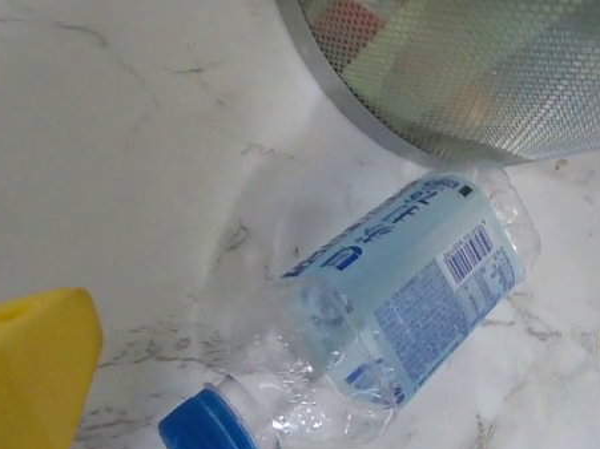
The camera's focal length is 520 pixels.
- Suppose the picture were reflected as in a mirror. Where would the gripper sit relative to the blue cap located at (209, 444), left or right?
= left
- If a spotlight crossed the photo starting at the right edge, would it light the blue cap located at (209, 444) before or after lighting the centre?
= after
